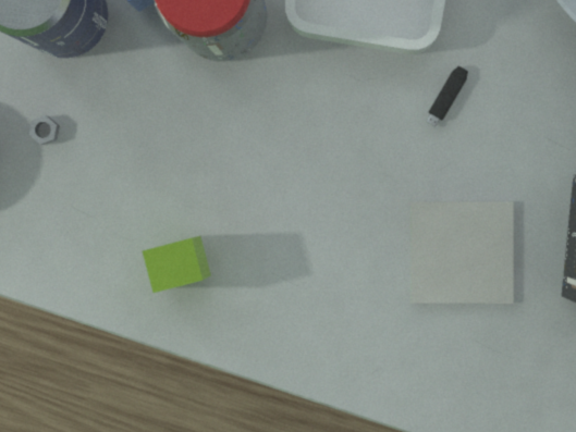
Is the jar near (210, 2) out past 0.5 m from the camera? yep
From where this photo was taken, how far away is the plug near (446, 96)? about 0.838 m
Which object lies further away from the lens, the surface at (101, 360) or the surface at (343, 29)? the surface at (101, 360)
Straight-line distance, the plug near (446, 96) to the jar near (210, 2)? about 0.207 m
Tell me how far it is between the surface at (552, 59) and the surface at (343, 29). about 0.160 m
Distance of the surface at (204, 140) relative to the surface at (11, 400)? about 0.905 m
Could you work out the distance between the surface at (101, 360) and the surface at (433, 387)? about 0.865 m
